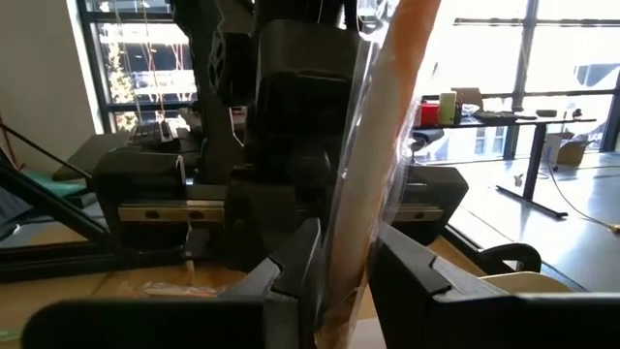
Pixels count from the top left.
depth check: the point at (429, 230) beyond the point at (438, 154)? Return a boolean.
false

Tell me how far into the scene the point at (297, 34) sits, measured from the camera. Measure in m.
~0.14 m

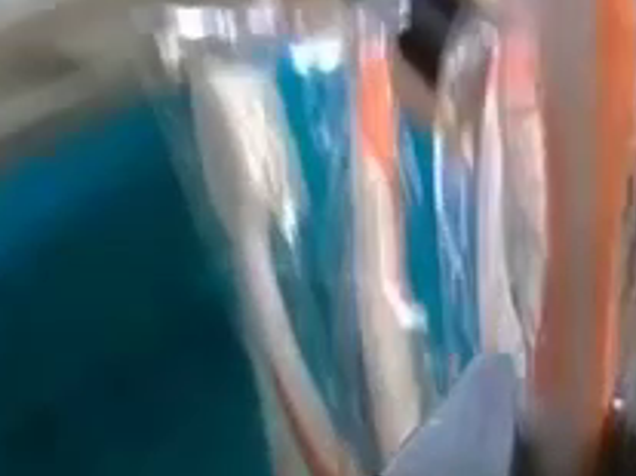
depth check: the point at (238, 118) beyond the point at (198, 357)? Return a boolean.
false

Tell me how far into the scene the point at (235, 207) sits, measured from the camera. Measure in m.
~0.16 m

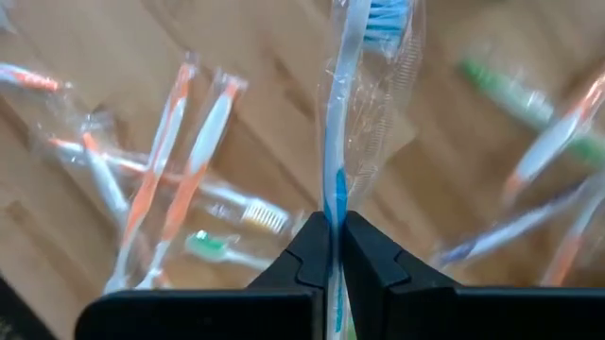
depth check: the point at (364, 320) beyond the point at (562, 250)? Return a boolean.
false

Tell me how far into the scene the point at (520, 282) sits, measured from the camera. Measure in m.
~0.22 m

